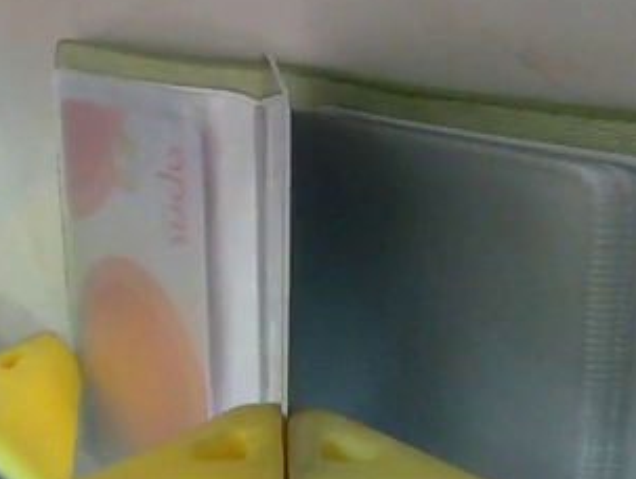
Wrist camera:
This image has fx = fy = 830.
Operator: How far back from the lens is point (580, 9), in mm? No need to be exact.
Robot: 101
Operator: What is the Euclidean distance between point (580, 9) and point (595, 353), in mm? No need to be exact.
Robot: 44
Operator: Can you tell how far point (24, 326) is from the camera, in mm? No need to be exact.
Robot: 255
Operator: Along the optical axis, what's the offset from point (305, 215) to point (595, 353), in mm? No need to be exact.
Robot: -34
